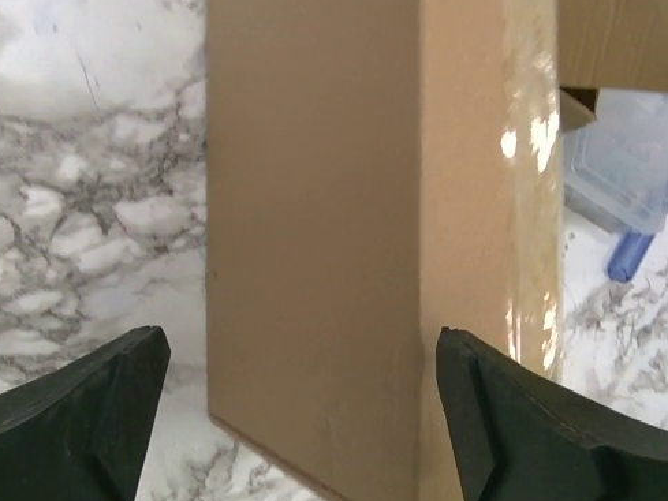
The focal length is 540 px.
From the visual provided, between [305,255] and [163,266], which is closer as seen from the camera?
[305,255]

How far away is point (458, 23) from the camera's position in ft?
0.55

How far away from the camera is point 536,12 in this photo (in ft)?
0.60

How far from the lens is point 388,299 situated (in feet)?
0.55

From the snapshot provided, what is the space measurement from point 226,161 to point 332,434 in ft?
0.53

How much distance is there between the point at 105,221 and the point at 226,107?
9.0cm

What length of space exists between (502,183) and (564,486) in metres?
0.11

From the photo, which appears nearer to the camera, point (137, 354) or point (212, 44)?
point (137, 354)

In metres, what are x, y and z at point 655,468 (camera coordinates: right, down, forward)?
(0.034, 0.023, 0.056)

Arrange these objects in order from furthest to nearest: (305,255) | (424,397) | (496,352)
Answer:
1. (305,255)
2. (424,397)
3. (496,352)

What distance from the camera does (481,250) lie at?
165mm

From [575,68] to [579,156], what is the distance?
125 mm

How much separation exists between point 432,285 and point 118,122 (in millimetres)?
218

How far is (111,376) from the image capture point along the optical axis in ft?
0.37

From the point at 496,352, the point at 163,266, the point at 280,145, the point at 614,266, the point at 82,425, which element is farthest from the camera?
the point at 614,266

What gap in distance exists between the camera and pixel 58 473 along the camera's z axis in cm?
8.9

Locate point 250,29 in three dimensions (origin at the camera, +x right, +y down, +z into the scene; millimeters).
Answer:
(-41, -108, 264)

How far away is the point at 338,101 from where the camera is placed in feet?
0.64

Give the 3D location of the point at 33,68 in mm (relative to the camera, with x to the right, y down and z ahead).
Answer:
(-156, -94, 276)

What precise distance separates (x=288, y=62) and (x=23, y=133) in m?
0.15

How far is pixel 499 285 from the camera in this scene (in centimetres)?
16.7

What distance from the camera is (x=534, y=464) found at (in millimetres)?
86

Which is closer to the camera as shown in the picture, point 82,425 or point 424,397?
point 82,425
